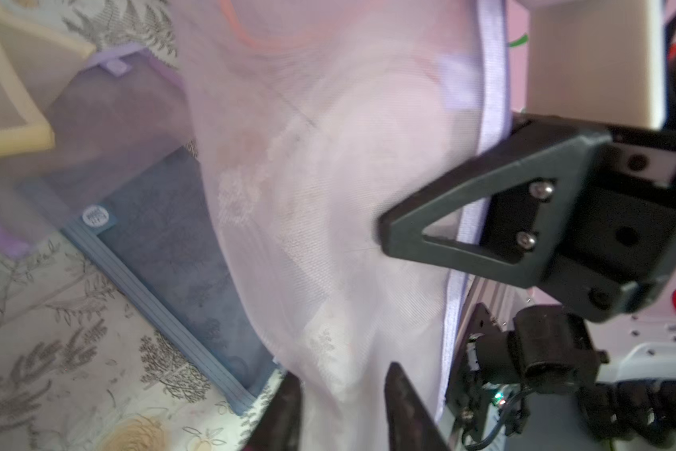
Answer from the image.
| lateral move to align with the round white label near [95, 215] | 19.8 cm to the left |
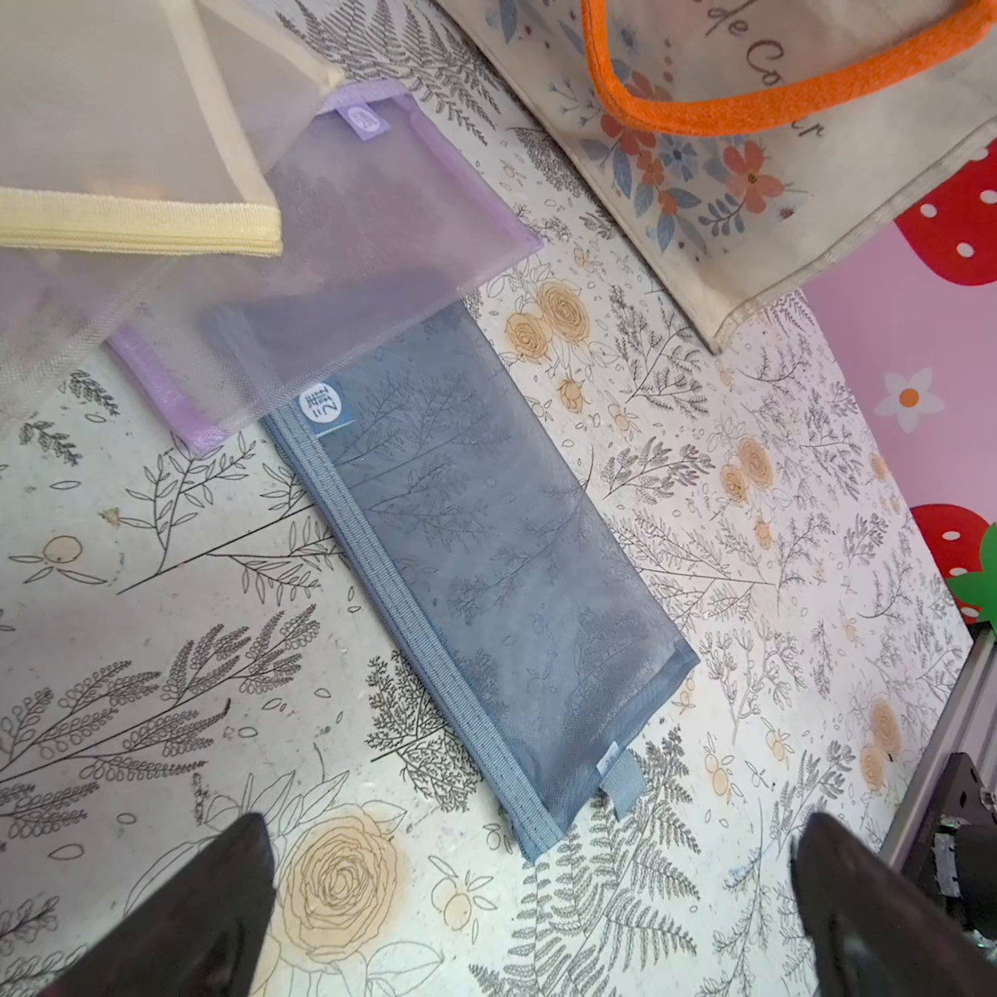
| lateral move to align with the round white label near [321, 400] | 8.9 cm to the left |
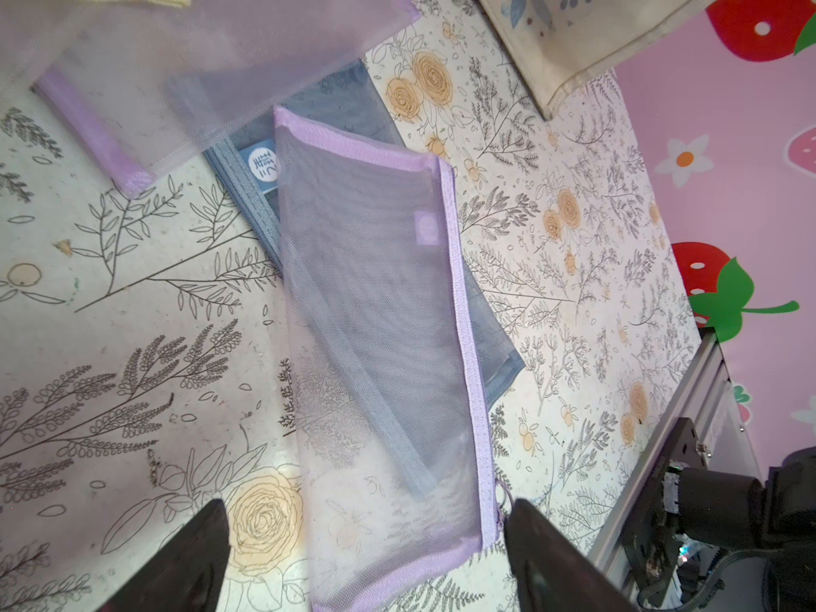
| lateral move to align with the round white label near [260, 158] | 5.6 cm to the left |
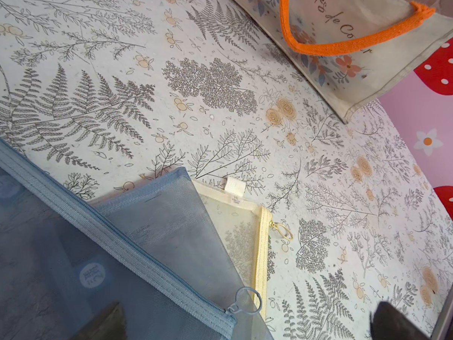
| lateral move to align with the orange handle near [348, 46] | 12.7 cm to the right |
